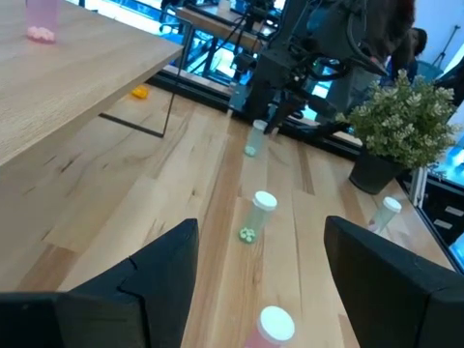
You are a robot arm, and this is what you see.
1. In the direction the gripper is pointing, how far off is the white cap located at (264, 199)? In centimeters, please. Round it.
Looks like 23 cm.
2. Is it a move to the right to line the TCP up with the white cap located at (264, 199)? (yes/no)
yes
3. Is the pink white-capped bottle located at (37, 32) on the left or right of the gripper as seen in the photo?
Left, as far as I can tell.
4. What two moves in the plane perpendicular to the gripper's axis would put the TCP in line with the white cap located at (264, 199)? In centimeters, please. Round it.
Move 3 cm right and 9 cm down.
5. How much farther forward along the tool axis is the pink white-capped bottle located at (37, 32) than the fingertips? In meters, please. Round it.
0.19 m or so.
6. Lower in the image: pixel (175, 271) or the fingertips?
Pixel (175, 271) is lower in the image.
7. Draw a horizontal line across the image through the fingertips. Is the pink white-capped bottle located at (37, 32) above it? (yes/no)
Yes.
